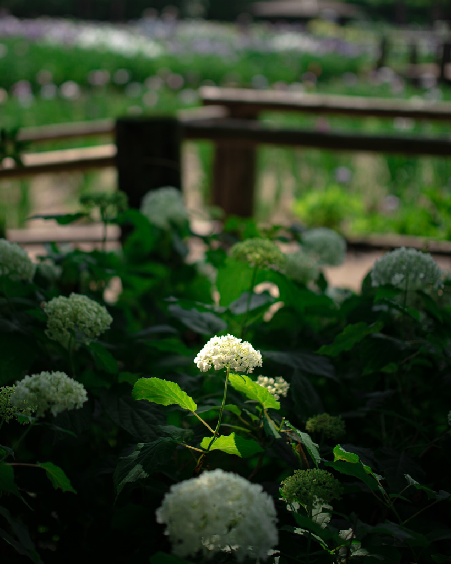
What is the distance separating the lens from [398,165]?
477cm

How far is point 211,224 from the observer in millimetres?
3326

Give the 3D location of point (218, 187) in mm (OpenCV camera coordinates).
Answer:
(-59, -781, 4379)

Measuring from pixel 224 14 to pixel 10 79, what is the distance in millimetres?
27252

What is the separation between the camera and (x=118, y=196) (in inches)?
55.0

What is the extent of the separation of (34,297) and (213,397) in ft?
1.49

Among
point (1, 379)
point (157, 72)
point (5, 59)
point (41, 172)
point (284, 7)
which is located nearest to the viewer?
point (1, 379)

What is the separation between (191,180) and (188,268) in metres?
4.17

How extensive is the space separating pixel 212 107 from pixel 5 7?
2815 cm

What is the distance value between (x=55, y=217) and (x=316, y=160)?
4.24m

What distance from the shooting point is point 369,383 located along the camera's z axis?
3.68 ft

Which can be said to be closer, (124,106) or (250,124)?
(250,124)

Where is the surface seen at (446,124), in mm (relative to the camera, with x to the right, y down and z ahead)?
(2448, -1739, 5855)

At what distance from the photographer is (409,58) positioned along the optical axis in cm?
1419

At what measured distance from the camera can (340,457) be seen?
2.50ft

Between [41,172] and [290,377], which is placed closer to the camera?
[290,377]

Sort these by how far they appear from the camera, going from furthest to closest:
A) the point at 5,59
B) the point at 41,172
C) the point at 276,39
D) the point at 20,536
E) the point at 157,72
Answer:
the point at 276,39 → the point at 157,72 → the point at 5,59 → the point at 41,172 → the point at 20,536

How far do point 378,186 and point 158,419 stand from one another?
190 inches

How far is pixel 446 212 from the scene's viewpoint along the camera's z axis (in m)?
1.55

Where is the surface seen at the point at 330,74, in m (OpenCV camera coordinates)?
(2.52, -4.96, 12.66)

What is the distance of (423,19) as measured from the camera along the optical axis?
3625 cm

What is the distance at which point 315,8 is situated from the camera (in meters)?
26.2

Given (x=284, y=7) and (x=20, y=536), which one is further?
(x=284, y=7)
